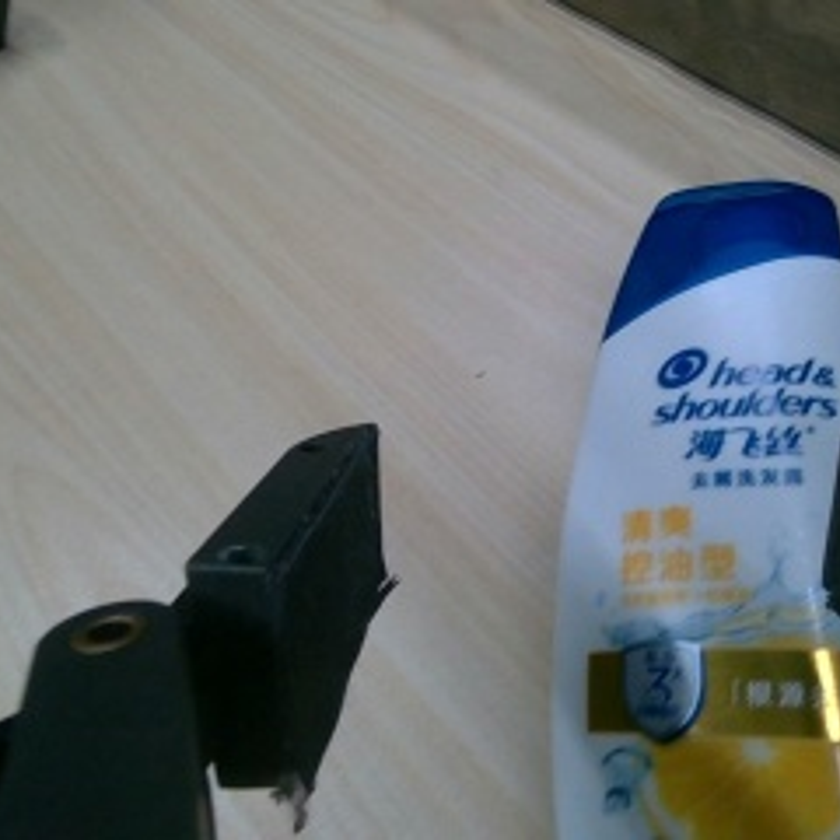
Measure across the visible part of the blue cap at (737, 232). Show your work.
Actual span ≈ 4.5 cm
Endpoints: (628, 270), (830, 201)
Span in pixels = √((830 − 628)² + (270 − 201)²) = 213 px
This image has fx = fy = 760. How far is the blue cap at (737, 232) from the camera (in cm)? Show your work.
Distance from the camera = focal length × actual span ÷ span in pixels = 760 × 4.5 ÷ 213 = 16.1 cm
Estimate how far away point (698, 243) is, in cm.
15.7
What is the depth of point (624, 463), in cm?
14.1
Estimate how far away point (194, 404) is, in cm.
19.3
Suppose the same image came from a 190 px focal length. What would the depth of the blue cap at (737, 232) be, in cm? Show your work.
Distance from the camera = focal length × actual span ÷ span in pixels = 190 × 4.5 ÷ 213 = 4.0 cm
